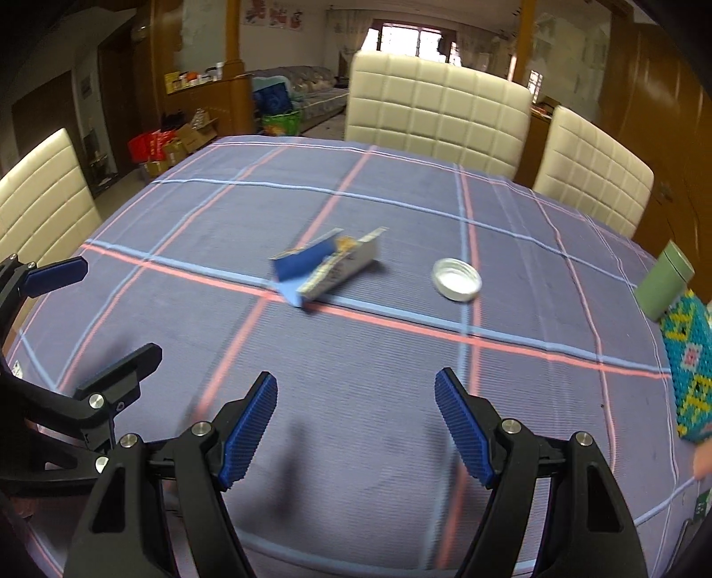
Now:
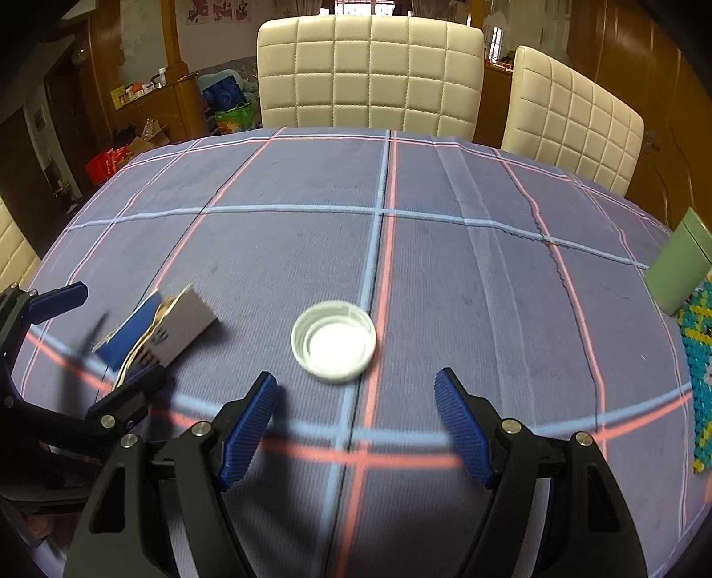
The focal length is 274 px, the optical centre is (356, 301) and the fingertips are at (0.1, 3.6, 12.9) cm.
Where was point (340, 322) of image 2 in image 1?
[456, 271]
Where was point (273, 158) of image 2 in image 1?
[378, 169]
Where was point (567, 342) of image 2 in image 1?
[577, 312]
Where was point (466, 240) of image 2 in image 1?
[515, 246]
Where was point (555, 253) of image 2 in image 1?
[569, 264]
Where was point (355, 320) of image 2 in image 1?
[463, 272]
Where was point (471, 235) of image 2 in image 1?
[518, 243]
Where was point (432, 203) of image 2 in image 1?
[493, 221]
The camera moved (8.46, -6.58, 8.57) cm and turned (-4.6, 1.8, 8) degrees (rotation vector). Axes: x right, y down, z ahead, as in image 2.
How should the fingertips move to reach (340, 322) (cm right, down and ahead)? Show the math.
Match in image 1: (456, 271)
Lens distortion: too large to triangulate
Depth by eye ≈ 13.7 cm
Right of the camera = (x − centre x) × depth / focal length = (340 − 356) × 13.7 / 274 = -0.8 cm
Down from the camera = (y − centre y) × depth / focal length = (322 − 301) × 13.7 / 274 = 1.1 cm
Offset = (right, down, depth) − fingertips = (-0.8, 1.1, 13.7) − (0.1, 3.6, 12.9) = (-0.9, -2.5, 0.8) cm
Would closing now pinch that exact spot? no
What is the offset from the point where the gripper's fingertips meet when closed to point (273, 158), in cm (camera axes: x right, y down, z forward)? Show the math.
Match in image 1: (378, 169)
Lens distortion: too large to triangulate
Depth by eye ≈ 26.8 cm
Right of the camera ≈ -9.3 cm
Down from the camera ≈ -16.2 cm
Offset = (right, down, depth) − fingertips = (-9.3, -16.2, 26.8) − (0.1, 3.6, 12.9) = (-9.4, -19.8, 13.9) cm
Would closing now pinch that exact spot? no
